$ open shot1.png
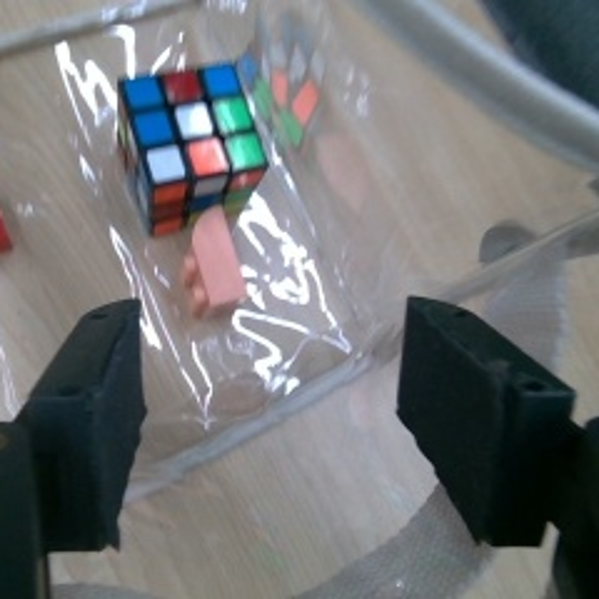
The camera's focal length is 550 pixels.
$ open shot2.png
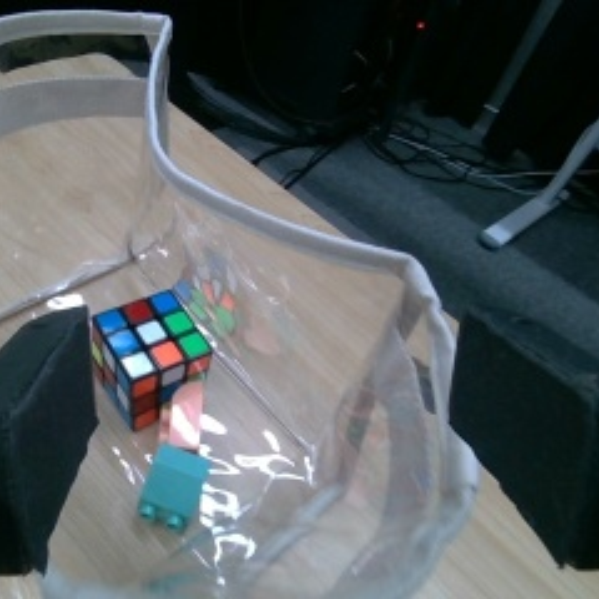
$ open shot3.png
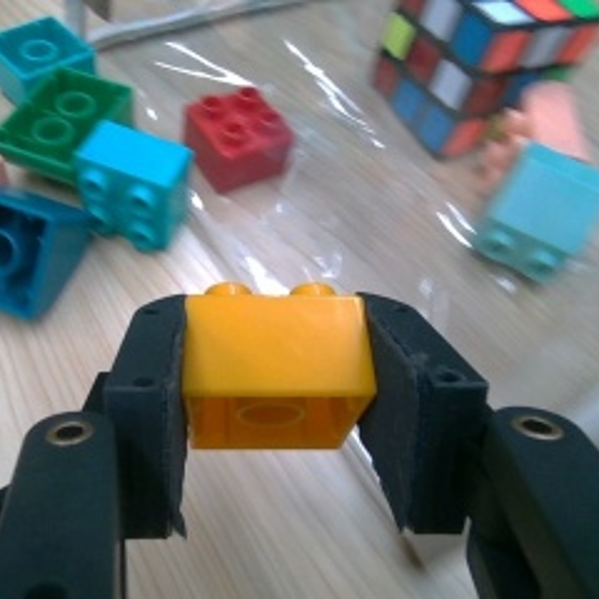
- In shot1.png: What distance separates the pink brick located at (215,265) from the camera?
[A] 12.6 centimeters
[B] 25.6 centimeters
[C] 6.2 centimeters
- [B] 25.6 centimeters
